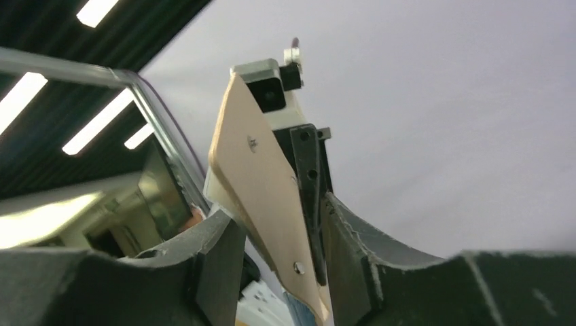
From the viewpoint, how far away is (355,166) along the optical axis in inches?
27.75

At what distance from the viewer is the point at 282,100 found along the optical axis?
0.259 metres

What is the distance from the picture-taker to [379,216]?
2.321 ft

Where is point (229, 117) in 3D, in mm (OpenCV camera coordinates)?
(-24, -20, 125)

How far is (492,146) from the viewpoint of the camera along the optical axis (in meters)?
0.614

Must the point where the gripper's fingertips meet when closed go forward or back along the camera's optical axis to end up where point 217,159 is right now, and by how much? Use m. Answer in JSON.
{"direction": "back", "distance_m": 0.048}

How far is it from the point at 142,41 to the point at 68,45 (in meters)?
0.636

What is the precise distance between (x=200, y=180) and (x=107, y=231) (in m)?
4.885

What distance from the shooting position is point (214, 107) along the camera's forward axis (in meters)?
0.786

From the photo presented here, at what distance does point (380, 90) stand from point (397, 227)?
32.5 cm

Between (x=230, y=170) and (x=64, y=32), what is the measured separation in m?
2.913

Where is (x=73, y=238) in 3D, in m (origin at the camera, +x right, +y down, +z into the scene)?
(-3.526, 1.234, 4.804)

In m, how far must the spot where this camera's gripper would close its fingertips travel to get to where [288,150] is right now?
0.102

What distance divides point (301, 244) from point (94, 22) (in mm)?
2727

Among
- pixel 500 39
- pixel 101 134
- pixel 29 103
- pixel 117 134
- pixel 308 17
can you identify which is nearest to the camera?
pixel 500 39

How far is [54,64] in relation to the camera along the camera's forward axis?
561mm

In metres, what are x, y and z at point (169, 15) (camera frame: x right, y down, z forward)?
(-0.834, -1.060, 2.076)

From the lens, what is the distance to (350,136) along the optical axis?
0.697 meters

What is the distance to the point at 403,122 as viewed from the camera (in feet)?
2.161

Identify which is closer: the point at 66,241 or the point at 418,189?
the point at 418,189

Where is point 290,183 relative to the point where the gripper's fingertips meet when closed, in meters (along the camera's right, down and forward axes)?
(0.004, -0.004, 0.041)

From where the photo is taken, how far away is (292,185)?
19.4 centimetres

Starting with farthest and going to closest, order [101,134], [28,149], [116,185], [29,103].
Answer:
1. [116,185]
2. [101,134]
3. [28,149]
4. [29,103]

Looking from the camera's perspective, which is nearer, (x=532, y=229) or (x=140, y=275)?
(x=140, y=275)

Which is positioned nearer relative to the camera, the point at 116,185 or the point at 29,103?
the point at 29,103

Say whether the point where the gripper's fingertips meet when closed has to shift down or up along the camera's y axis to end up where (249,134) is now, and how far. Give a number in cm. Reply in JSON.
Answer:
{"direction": "up", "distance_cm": 3.1}

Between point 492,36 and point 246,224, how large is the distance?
0.695 meters
